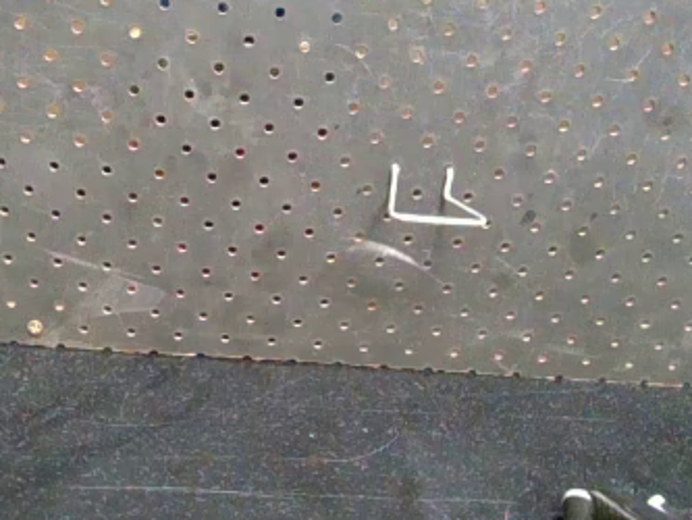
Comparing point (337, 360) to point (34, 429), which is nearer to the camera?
point (34, 429)

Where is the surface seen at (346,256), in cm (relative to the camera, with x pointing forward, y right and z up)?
(35.6, -0.1, 0.1)

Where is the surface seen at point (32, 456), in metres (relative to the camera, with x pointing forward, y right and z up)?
(0.282, -0.141, -0.089)

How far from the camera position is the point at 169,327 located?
0.36 m

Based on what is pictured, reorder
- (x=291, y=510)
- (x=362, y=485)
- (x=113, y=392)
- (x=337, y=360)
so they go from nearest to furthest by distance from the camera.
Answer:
(x=291, y=510), (x=362, y=485), (x=113, y=392), (x=337, y=360)

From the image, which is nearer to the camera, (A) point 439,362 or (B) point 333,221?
(B) point 333,221

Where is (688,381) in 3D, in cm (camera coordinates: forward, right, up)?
(42.4, 19.6, -7.1)

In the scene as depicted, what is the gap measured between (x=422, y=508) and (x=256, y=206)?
0.16 metres

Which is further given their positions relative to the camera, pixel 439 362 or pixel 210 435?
pixel 439 362

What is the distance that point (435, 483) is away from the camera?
1.041ft

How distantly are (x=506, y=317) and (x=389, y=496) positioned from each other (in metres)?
0.13

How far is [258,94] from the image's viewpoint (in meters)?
0.32

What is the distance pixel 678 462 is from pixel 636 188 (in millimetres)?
139

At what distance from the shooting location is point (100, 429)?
30.5 centimetres

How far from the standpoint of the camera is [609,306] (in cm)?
39.4

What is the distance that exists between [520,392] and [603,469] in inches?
2.35

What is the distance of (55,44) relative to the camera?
291 mm

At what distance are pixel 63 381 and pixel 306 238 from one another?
146mm

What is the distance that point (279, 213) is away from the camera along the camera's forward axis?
0.34 m

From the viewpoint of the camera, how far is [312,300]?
36.4 cm

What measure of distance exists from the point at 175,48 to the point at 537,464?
0.26 meters

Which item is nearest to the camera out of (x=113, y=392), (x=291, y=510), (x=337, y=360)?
(x=291, y=510)

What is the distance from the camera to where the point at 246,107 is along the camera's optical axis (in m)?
0.32
